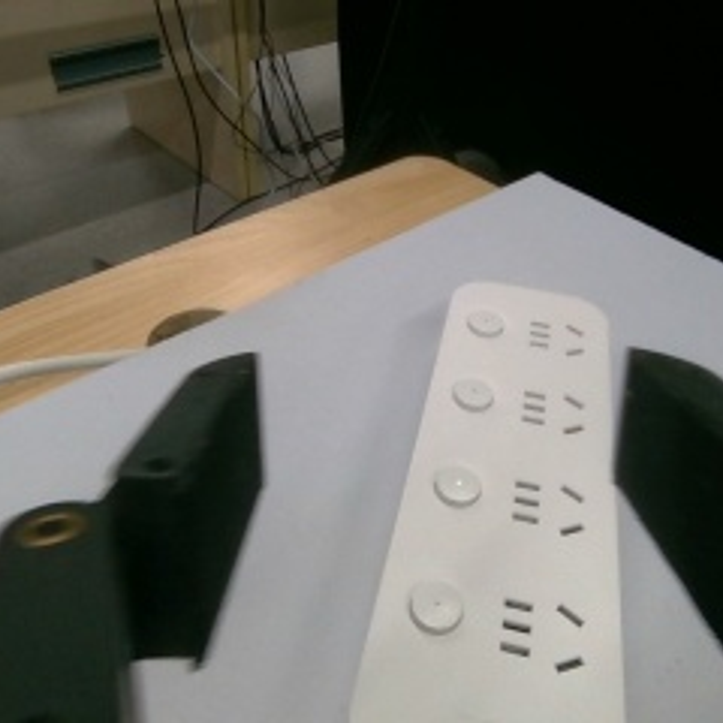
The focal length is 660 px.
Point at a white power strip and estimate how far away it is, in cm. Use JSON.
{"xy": [495, 625], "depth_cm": 17.5}
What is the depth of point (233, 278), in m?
0.367
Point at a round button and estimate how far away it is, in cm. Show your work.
Pixel: (432, 594)
Edge pixels: (436, 582), (436, 634)
Apparent size = 634 − 582 = 52 px
Real size ≈ 1.3 cm
Distance from the camera = focal length × real size ÷ apparent size = 660 × 1.3 ÷ 52 = 16.5 cm
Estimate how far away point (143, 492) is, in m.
0.070
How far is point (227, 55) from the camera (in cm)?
130.9
